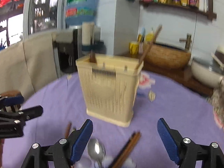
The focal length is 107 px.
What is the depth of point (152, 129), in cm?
26.7
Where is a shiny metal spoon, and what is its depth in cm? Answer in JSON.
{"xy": [96, 148], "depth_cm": 20.0}
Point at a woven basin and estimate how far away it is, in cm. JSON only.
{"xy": [167, 55], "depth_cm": 59.8}
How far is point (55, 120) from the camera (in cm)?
25.5
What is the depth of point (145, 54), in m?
0.226
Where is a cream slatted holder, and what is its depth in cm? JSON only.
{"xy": [110, 90], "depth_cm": 21.9}
